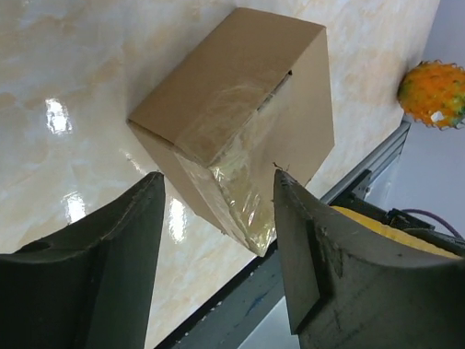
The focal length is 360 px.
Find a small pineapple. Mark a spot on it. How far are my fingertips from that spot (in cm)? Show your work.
Where the fingertips would meet: at (217, 180), depth ≈ 14.9 cm
Small pineapple: at (438, 92), depth ≈ 54.0 cm
Ahead = object depth - fingertip depth = 54.0 - 14.9 = 39.1 cm
Right of the fingertips ≈ 33.7 cm
Down from the fingertips ≈ -8.2 cm
Straight-line distance = sqrt(ahead^2 + right^2 + down^2) = sqrt(39.1^2 + 33.7^2 + (-8.2)^2) = 52.3 cm
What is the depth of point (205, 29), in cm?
21.2
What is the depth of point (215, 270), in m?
0.339
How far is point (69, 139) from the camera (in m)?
0.172
